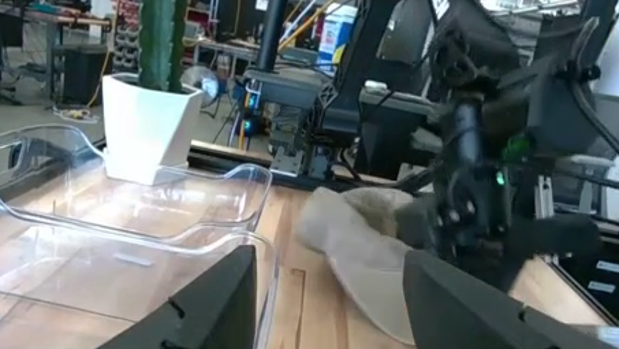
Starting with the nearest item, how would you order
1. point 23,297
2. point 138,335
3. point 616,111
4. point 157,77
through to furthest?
point 138,335 < point 23,297 < point 157,77 < point 616,111

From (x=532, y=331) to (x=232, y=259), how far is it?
5.8 centimetres

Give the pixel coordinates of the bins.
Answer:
(101,233)

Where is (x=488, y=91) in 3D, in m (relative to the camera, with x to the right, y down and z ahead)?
(0.139, -0.065, 0.351)

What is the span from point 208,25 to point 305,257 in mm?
1307

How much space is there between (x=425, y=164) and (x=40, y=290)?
1.716 feet

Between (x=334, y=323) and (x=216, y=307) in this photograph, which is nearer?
(x=216, y=307)

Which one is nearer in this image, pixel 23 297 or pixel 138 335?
pixel 138 335

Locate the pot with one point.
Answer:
(150, 125)

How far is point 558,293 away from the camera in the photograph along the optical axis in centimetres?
41.8

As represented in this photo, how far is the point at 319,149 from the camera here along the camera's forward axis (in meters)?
0.629

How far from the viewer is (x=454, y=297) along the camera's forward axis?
0.081m

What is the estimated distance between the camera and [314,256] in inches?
16.42

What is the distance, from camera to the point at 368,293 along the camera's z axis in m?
0.352

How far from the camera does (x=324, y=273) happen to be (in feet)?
1.295

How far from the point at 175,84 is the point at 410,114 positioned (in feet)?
1.101

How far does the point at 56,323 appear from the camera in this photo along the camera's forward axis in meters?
0.273

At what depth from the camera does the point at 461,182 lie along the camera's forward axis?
0.333 m

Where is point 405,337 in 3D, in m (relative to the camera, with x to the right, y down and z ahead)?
(0.071, 0.122, 0.329)
